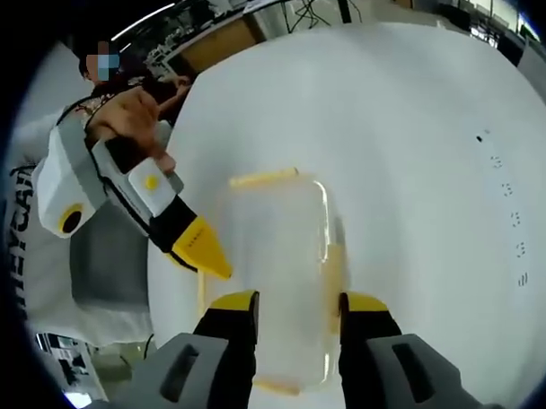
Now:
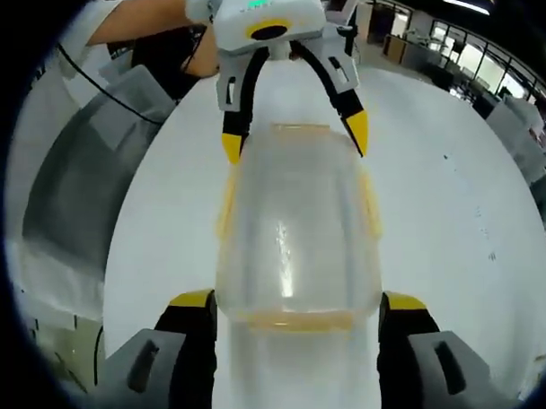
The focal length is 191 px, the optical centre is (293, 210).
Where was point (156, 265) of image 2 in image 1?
[183, 300]
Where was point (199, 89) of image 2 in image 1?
[192, 101]
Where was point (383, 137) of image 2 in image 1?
[395, 123]
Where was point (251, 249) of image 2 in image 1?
hidden
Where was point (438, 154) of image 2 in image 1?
[469, 134]
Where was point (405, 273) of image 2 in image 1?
[404, 313]
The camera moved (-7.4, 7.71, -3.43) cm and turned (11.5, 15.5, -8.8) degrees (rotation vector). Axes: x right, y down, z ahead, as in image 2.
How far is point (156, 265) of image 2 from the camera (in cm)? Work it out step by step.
Same point in image 1: (183, 300)
Lens distortion: too large to triangulate
Estimated depth ≈ 18.1 cm
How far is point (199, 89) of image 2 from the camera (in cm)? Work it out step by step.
Same point in image 1: (192, 101)
Lens distortion: too large to triangulate
Estimated depth ≈ 41.0 cm
